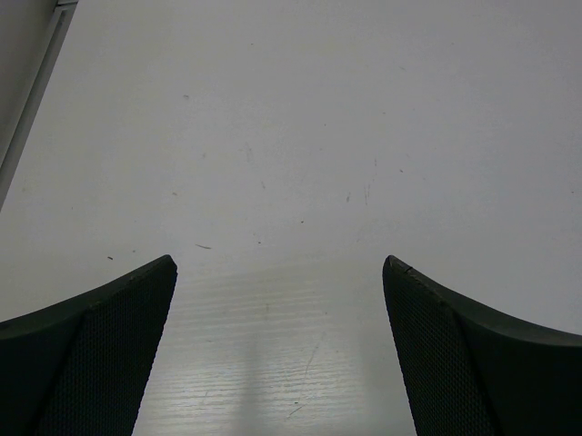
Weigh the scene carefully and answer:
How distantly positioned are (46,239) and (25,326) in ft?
0.780

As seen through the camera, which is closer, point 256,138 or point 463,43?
point 256,138

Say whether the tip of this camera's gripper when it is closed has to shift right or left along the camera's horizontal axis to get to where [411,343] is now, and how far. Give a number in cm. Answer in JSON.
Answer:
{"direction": "right", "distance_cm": 4.4}

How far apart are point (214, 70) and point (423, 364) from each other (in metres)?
0.340

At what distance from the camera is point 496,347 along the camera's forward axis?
0.065 meters

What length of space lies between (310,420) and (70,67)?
413 millimetres

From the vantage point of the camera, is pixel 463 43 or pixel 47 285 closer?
pixel 47 285

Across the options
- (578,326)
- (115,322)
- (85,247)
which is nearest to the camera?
(115,322)

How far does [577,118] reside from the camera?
0.292 m

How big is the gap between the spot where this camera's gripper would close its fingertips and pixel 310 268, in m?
0.099

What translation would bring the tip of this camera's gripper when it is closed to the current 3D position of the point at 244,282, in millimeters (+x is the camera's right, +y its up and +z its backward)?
(-26, -25, -94)

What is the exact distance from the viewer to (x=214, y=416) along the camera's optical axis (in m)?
0.204

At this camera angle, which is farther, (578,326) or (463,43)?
(463,43)

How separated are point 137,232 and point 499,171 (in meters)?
0.280

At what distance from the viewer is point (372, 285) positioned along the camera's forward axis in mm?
235

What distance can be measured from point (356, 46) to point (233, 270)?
26.1 cm

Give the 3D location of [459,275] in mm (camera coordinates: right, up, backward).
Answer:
(111, -36, -234)

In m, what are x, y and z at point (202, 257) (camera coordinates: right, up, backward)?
(-0.063, -0.026, -0.255)

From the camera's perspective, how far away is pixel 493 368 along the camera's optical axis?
66 mm

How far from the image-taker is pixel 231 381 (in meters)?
0.213

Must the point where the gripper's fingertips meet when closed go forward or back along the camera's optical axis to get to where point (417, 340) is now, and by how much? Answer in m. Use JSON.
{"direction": "back", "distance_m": 0.044}

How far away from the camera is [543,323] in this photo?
215mm

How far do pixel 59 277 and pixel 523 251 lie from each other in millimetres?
326

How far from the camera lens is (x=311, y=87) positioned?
0.334 metres

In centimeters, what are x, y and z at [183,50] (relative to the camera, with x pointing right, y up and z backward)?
(-11.5, 18.2, -37.8)

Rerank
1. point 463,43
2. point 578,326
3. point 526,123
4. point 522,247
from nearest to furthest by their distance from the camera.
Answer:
1. point 578,326
2. point 522,247
3. point 526,123
4. point 463,43

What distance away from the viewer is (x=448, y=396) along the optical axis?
0.279 ft
